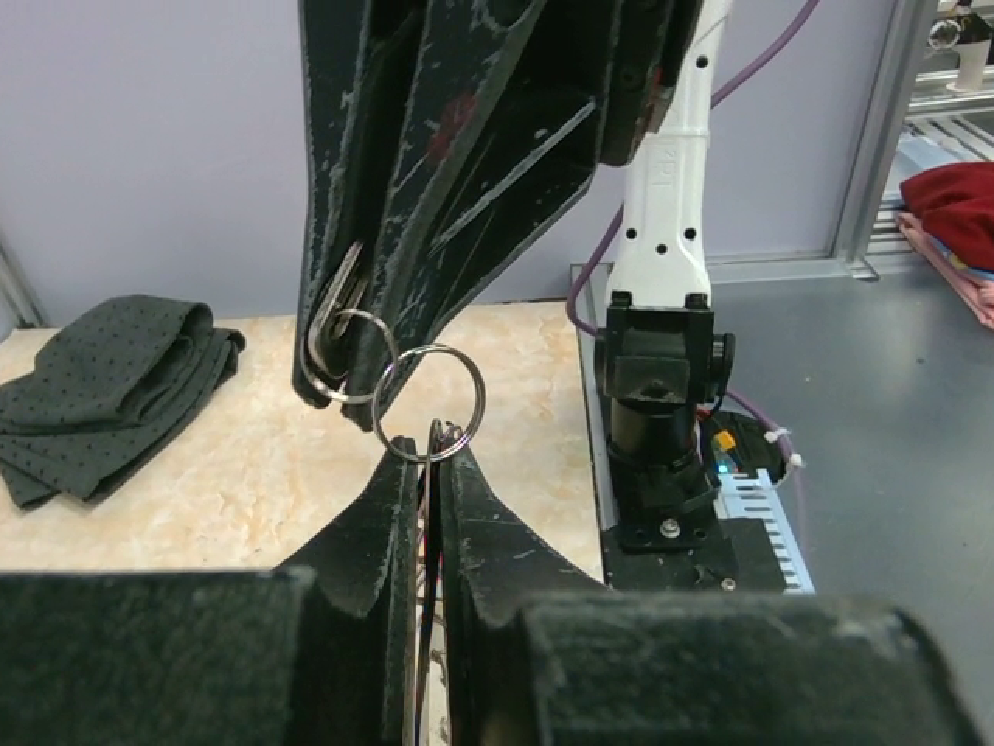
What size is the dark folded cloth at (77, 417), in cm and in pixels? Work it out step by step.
True size: about 24.9 cm
Opposite edges: (4, 478), (210, 310)
Apparent size = sqrt((210 - 4)^2 + (478 - 310)^2) = 266 px
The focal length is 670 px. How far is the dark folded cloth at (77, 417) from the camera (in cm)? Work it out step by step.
Distance from the camera = focal length * true size / apparent size = 670 * 24.9 / 266 = 62.7 cm
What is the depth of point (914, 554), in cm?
43.9
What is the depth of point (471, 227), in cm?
14.0
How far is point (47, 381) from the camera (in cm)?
67.6
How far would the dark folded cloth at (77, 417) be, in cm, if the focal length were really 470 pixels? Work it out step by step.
Distance from the camera = focal length * true size / apparent size = 470 * 24.9 / 266 = 44.0 cm
